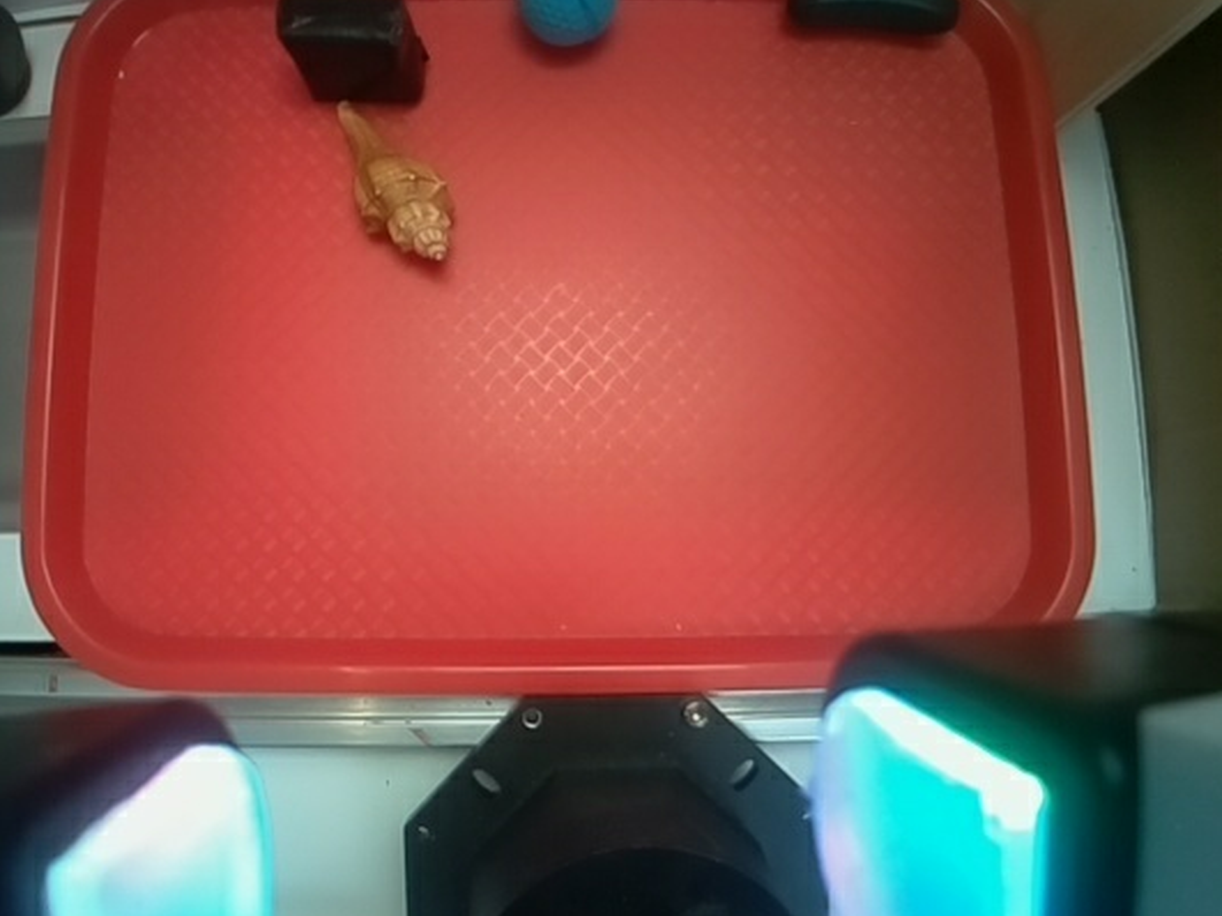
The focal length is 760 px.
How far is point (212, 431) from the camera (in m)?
0.301
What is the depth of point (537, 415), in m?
0.305
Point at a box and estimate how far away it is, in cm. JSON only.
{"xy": [350, 44], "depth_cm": 28.5}
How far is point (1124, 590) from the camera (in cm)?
32.0
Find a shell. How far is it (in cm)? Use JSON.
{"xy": [399, 194], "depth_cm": 29.8}
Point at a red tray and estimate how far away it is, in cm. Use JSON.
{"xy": [541, 489], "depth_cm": 30.2}
